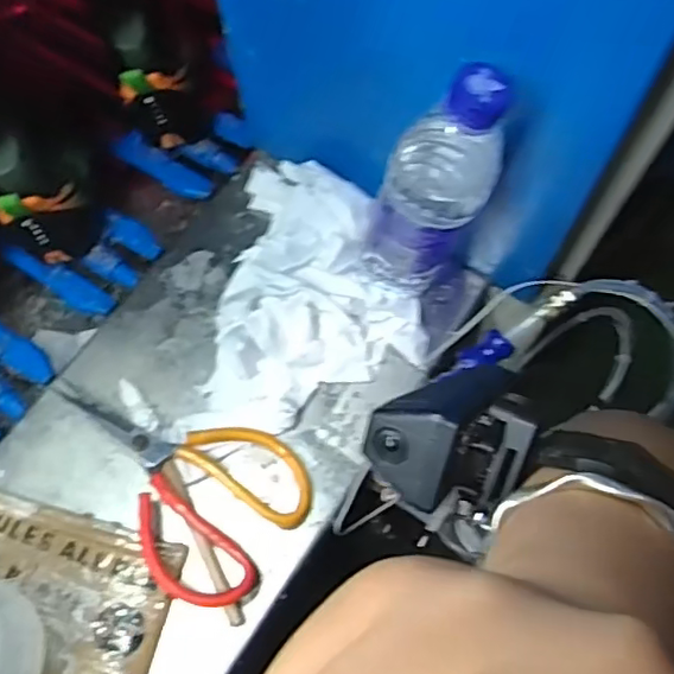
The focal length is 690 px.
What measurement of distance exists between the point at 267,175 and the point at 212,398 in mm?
200

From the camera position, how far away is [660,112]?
0.384 metres

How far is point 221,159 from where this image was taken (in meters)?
0.655

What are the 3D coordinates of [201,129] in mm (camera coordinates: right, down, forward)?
(-131, -199, 659)

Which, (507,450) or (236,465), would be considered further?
(236,465)

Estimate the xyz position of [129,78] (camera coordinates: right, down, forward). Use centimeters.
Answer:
(-16.7, -20.8, 55.2)

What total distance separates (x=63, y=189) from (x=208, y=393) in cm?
20.9

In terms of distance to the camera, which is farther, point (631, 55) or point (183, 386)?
point (183, 386)

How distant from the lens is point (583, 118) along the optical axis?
14.54 inches

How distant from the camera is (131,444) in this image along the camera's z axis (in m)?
0.494

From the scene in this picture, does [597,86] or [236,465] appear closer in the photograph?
[597,86]

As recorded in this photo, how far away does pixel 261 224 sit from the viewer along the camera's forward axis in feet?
1.928

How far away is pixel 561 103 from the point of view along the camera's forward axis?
0.376 meters

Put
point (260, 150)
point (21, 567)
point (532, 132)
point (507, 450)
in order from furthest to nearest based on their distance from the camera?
point (260, 150) > point (21, 567) > point (532, 132) > point (507, 450)

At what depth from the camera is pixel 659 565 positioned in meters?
0.179

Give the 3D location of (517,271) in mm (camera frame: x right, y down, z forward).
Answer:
(142, -52, 539)

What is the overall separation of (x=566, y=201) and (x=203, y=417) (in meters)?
0.299

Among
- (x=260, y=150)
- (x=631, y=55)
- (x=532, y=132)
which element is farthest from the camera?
(x=260, y=150)

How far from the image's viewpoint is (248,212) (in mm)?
599

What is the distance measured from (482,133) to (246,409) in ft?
0.877

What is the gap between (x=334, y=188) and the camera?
0.543 m

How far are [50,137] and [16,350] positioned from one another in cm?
18.4

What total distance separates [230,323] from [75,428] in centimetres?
14.3
